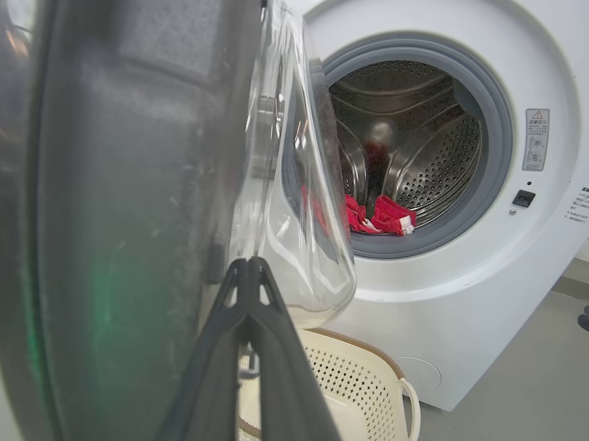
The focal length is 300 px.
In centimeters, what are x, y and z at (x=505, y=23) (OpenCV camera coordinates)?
(23.8, -22.3, 35.0)

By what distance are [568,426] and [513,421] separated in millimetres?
131

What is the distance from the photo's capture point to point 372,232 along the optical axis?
0.57 meters

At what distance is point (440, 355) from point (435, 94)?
1.699 feet

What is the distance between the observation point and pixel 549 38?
0.35m

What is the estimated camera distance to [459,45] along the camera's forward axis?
0.36 metres

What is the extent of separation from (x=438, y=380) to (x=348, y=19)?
0.61 m

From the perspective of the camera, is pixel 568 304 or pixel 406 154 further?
pixel 568 304

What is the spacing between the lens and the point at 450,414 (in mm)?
621

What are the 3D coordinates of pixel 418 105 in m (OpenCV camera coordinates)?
(0.269, -0.253, 0.684)

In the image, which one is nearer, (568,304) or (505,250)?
(505,250)

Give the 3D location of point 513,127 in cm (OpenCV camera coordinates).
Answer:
(28.2, -12.1, 41.3)

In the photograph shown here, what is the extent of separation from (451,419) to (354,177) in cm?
54.7

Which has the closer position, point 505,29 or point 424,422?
point 505,29

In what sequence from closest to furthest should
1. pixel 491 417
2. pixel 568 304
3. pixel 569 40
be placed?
pixel 569 40 < pixel 491 417 < pixel 568 304

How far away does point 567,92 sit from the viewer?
0.37 metres

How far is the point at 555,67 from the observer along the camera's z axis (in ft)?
1.19

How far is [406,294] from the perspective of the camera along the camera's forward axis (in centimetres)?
53.2

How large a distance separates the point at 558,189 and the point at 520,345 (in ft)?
2.02

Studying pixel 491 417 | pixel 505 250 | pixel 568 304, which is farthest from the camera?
pixel 568 304

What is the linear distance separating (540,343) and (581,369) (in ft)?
0.33

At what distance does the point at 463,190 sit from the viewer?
1.580 ft

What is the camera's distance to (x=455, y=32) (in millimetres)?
355
